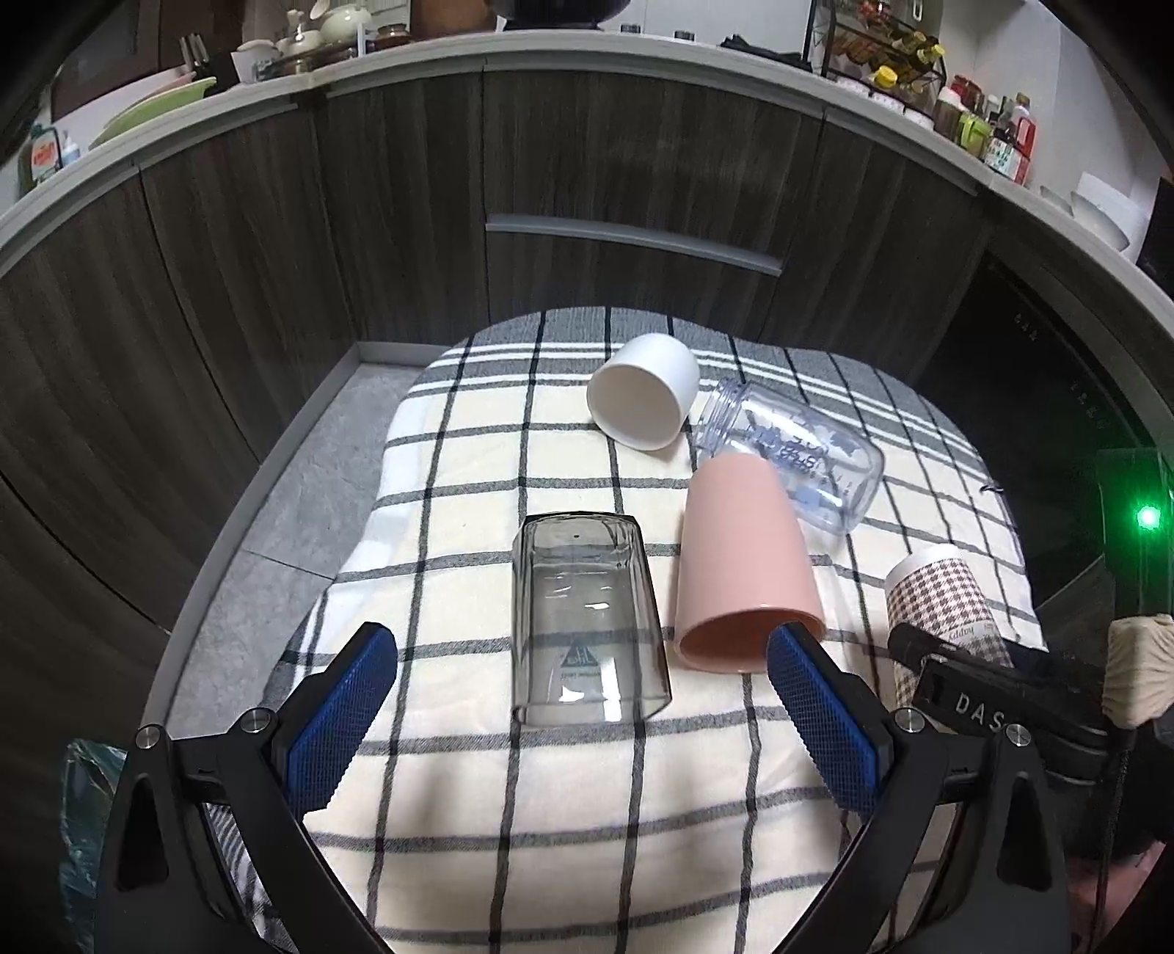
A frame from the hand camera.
Prompt: 30 millimeters wide hole, the white cup at pixel <646, 401> pass or not
(yes/no)
Response: No.

Prompt: I want to know how far the grey floor strip is from the camera. I need it in millimetres.
Response: 825 millimeters.

Prompt: Which one is deeper in the image, the white cup at pixel <646, 401> or the pink cup at pixel <742, 566>?
Response: The white cup.

Prompt: What's the distance between the grey floor strip at pixel <294, 514> and the white cup at pixel <646, 401>? I need it in millimetres.
Response: 855 millimeters.

